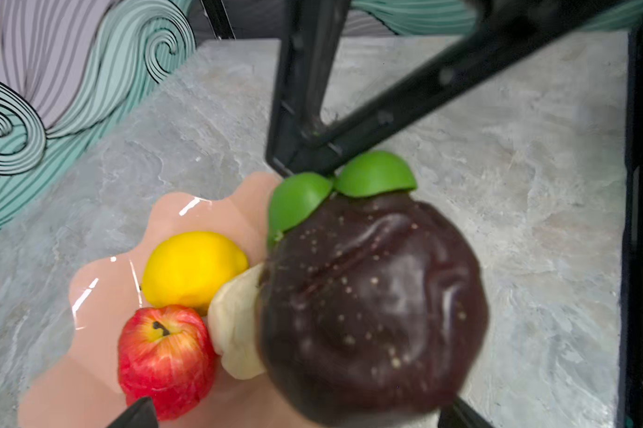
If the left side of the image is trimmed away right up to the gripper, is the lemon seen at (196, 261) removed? Yes.
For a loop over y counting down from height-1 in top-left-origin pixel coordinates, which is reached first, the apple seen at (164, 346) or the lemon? The apple.
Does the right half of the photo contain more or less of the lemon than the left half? Less.
